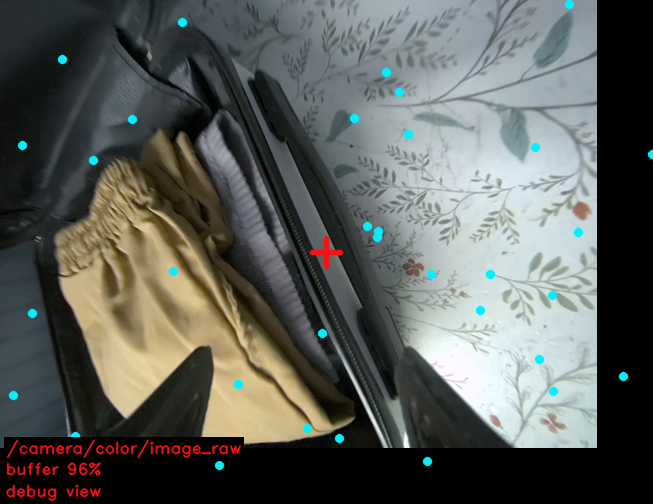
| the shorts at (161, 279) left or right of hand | left |
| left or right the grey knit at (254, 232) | left |
